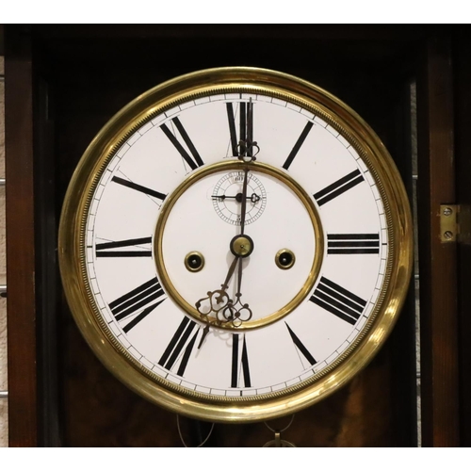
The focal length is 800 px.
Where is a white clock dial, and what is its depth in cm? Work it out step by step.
Position in the image: (238, 248)
Edge pixels: (224, 417), (252, 87)
Size in pixels = √((252 - 224)² + (417 - 87)²) = 331 px
Actual size ≈ 18.3 cm
Depth = focal length × actual size / size in pixels = 800 × 18.3 / 331 = 44.2 cm
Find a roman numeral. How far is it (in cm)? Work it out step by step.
Position in the image: (180, 347)
Edge pixels: (170, 369), (190, 319)
Size in pixels = √((190 - 170)² + (369 - 319)²) = 54 px
Actual size ≈ 3.0 cm
Depth = focal length × actual size / size in pixels = 800 × 3.0 / 54 = 44.4 cm
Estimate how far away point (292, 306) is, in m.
0.445
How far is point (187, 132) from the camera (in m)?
0.443
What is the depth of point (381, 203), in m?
0.445
